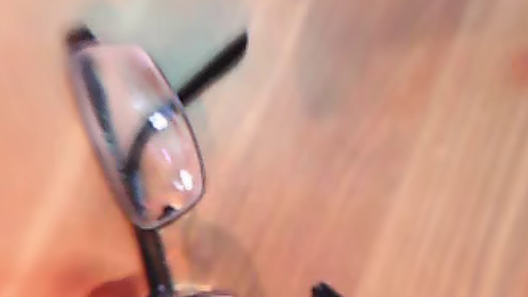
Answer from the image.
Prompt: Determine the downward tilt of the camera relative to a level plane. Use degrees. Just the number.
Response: 77

